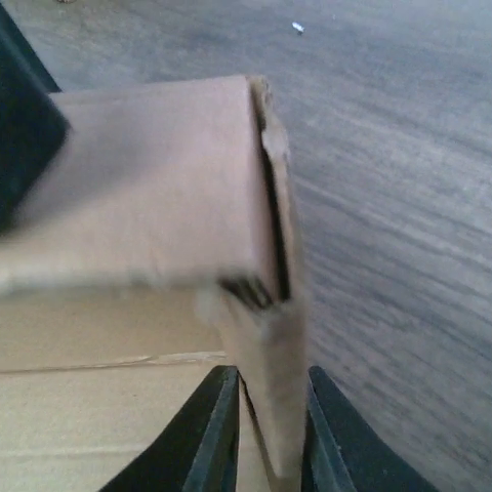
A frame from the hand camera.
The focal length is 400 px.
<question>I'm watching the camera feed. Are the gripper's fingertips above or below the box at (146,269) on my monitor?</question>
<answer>below</answer>
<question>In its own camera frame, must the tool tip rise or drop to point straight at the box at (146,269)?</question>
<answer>up</answer>
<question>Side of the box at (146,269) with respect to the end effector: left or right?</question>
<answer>left</answer>
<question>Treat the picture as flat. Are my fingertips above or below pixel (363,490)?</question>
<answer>above</answer>
